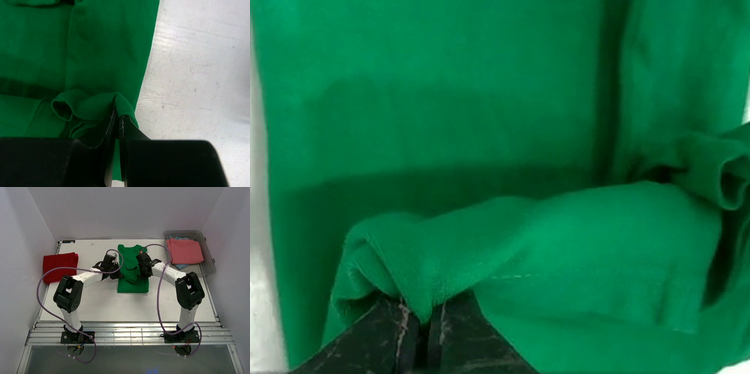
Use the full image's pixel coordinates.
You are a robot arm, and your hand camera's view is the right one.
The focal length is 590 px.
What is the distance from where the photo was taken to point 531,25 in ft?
0.668

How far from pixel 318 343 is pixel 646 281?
0.353 feet

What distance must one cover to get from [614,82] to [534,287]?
0.097 metres

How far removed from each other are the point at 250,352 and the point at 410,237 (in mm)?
86

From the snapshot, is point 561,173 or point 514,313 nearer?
point 514,313

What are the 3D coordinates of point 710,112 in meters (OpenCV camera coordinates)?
(0.086, -0.031, 0.250)

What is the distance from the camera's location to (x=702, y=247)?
200mm

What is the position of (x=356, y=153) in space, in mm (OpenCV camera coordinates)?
(-44, -10, 178)

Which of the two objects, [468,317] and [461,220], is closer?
[468,317]

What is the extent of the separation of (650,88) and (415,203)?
0.342 feet

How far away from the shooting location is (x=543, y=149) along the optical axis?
0.216 meters

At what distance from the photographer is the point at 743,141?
0.206m

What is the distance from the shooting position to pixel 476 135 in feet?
0.659

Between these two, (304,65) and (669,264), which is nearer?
(304,65)

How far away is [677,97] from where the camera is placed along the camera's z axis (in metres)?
0.241

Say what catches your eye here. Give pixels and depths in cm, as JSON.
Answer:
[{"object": "green cloth", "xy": [437, 74], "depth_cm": 18.9}]

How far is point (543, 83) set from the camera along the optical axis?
0.694ft

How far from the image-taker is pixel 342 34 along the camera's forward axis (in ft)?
0.554
